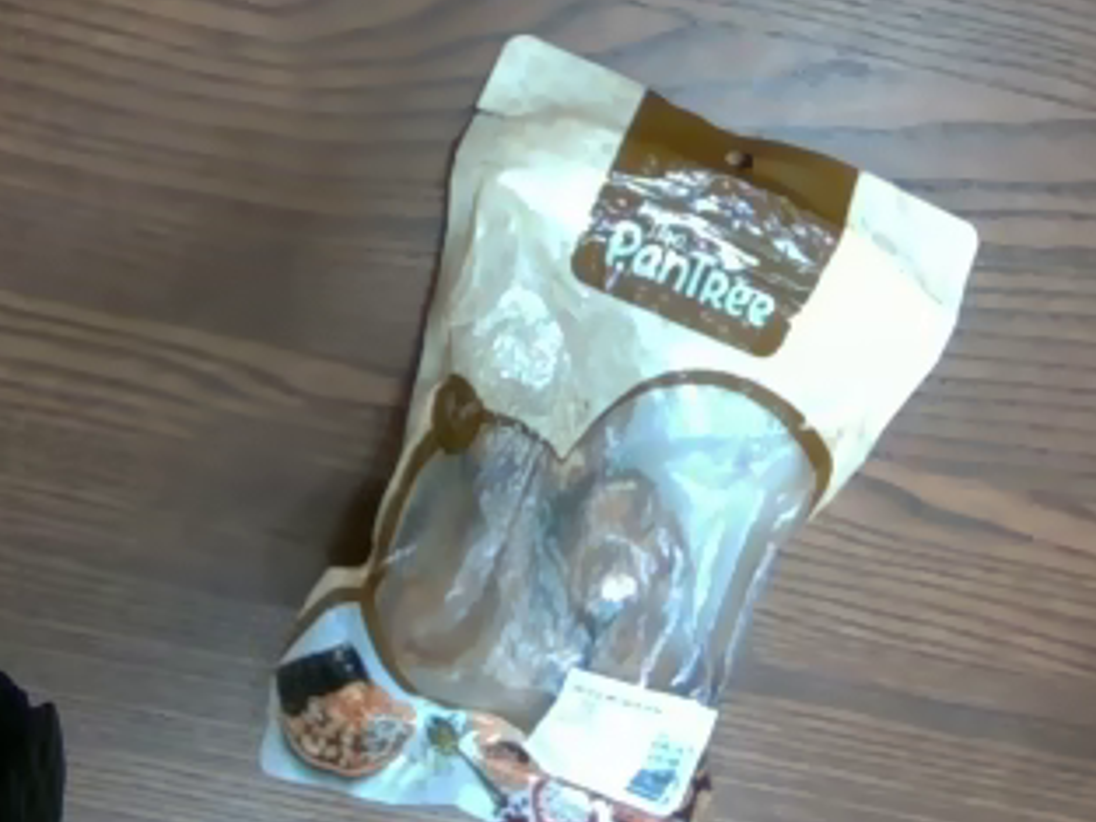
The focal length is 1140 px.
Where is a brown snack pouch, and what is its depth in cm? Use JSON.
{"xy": [698, 285], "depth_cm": 33.3}
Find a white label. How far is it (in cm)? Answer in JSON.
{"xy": [621, 739], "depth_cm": 32.7}
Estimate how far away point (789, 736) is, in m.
0.369
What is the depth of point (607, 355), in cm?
33.0
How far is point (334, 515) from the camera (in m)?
0.351
